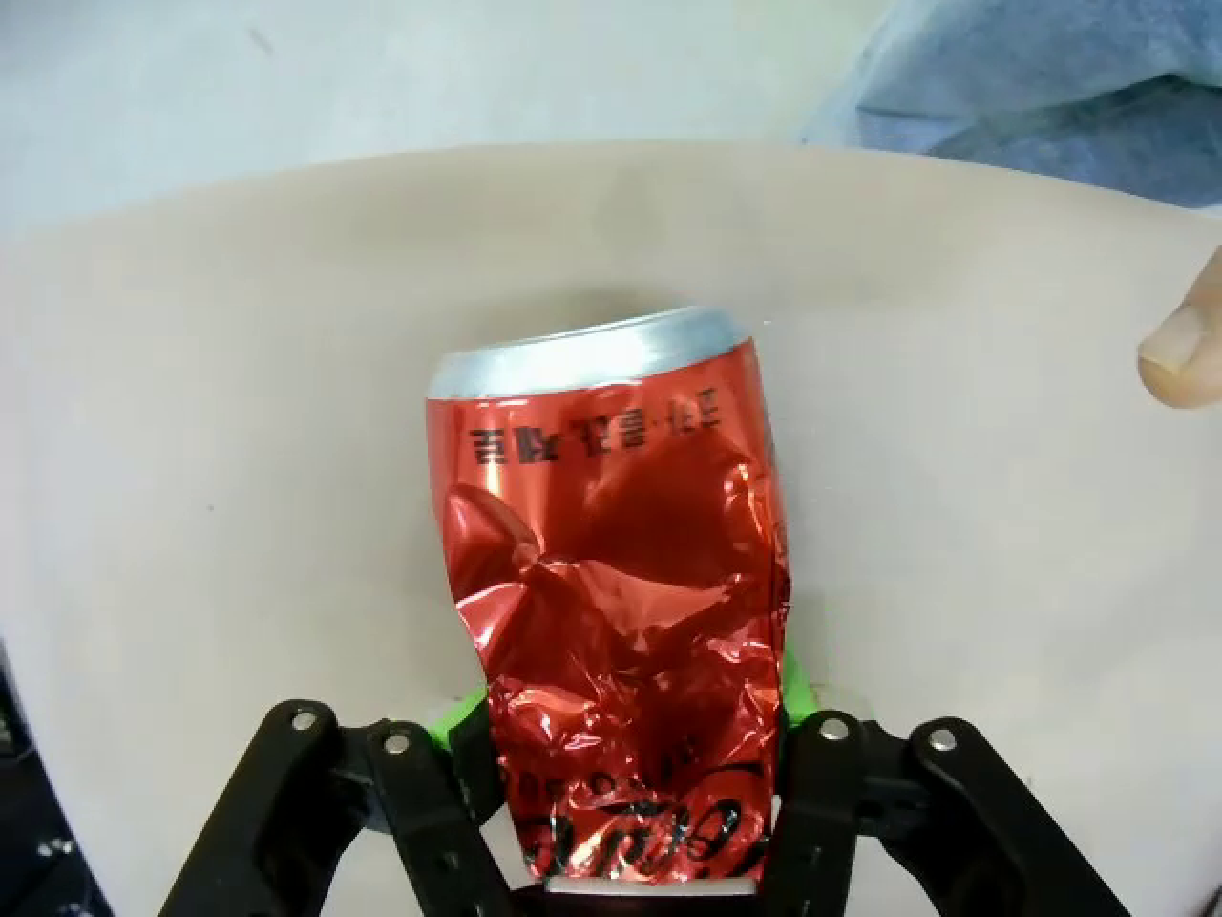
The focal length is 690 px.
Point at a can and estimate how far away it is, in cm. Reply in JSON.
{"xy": [604, 469], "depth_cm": 9.8}
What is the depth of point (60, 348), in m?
0.14
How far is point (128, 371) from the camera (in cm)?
14.3
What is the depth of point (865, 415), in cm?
14.6
